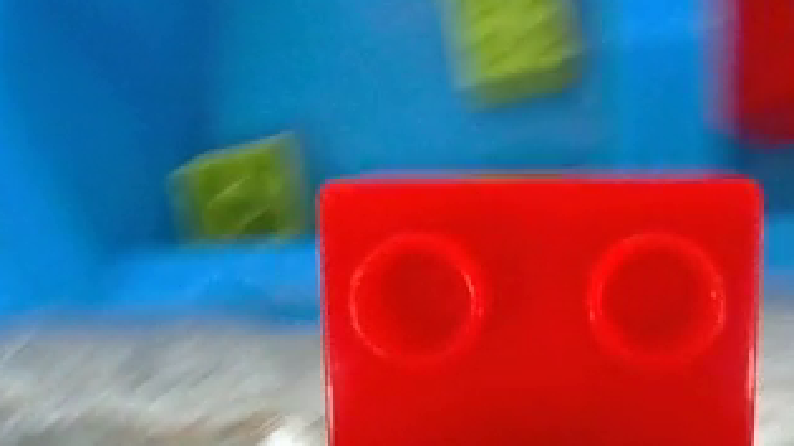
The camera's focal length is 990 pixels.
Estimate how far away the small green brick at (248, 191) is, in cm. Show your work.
Real size ≈ 3.7 cm
Opposite edges: (177, 203), (304, 182)
Apparent size = √((304 - 177)² + (203 - 182)²) = 129 px
Depth = focal length · real size / apparent size = 990 · 3.7 / 129 = 28.4 cm
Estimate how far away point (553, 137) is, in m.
0.304
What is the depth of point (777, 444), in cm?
28.0
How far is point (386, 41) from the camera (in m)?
0.318
